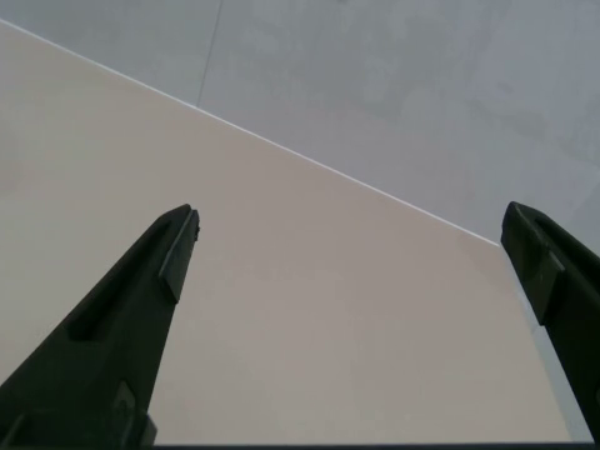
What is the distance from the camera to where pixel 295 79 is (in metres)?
0.708

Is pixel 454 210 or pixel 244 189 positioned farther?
pixel 454 210

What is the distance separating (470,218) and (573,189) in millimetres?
174

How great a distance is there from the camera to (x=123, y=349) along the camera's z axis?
0.076 meters

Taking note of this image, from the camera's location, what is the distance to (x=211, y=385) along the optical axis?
1.011 ft

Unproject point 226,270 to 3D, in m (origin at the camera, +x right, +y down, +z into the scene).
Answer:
(-0.069, 0.045, 0.396)

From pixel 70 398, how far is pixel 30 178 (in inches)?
16.54

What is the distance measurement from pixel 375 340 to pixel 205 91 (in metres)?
0.564

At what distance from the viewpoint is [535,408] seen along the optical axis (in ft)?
1.272

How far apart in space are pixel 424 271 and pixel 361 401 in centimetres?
20.9

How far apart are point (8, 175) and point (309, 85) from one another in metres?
0.466

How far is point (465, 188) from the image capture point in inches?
28.19

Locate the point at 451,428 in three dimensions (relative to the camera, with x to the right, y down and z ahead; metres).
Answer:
(0.131, 0.176, 0.341)

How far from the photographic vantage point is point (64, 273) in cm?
33.9

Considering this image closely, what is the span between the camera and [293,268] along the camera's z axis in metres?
0.427

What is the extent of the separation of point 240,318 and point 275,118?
1.556ft

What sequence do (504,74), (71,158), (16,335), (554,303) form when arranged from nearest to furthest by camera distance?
(554,303), (16,335), (71,158), (504,74)

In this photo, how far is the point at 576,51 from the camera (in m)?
0.572

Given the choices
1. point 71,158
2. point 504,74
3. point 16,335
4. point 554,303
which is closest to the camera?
point 554,303

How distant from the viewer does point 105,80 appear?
1.987 ft

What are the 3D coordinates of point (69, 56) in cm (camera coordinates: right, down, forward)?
(-34.5, -25.3, 62.9)

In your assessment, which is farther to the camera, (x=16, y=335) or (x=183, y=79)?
(x=183, y=79)

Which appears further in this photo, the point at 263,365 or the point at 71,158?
the point at 71,158
